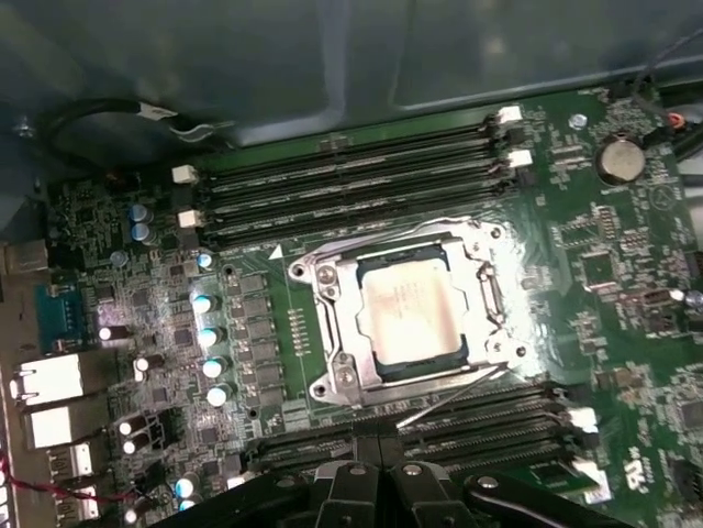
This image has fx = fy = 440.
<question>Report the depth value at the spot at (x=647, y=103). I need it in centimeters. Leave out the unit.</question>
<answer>19.8</answer>
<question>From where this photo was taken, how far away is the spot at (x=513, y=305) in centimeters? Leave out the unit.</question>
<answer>20.3</answer>
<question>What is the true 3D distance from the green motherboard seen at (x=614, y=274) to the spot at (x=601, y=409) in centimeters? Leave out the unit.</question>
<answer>6.3</answer>
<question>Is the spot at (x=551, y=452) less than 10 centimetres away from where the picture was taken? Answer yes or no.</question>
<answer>no</answer>
